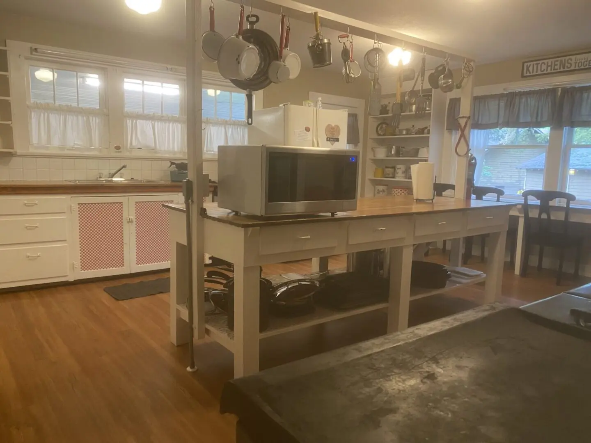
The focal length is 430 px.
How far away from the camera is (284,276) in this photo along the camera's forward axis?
2.70 m

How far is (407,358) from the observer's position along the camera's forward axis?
2.76ft

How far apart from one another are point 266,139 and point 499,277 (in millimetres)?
2291

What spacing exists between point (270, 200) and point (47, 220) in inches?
101

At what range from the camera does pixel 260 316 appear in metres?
2.05

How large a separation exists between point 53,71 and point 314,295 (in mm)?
3396

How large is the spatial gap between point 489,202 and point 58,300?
340 centimetres

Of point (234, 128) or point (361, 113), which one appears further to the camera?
point (361, 113)

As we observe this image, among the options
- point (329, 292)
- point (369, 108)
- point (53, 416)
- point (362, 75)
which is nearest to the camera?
point (53, 416)

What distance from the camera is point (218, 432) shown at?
1785 mm

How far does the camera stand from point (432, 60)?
5.10m

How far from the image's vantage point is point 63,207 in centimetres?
362

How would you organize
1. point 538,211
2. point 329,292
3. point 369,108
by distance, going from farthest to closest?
point 538,211 → point 369,108 → point 329,292

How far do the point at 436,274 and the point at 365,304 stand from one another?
0.68 meters

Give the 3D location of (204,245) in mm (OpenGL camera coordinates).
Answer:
(-461, -119, -2188)

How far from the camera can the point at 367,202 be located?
9.59ft

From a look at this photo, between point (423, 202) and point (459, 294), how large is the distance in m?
1.23

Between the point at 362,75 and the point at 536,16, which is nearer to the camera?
the point at 536,16

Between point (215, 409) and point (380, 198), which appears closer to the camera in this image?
point (215, 409)

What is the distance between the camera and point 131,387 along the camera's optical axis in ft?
6.90

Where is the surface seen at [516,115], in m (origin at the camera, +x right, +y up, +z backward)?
(2.47, 1.19, -4.86)

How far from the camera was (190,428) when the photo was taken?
5.90 feet

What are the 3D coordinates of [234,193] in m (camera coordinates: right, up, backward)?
(-0.29, 0.13, -2.03)
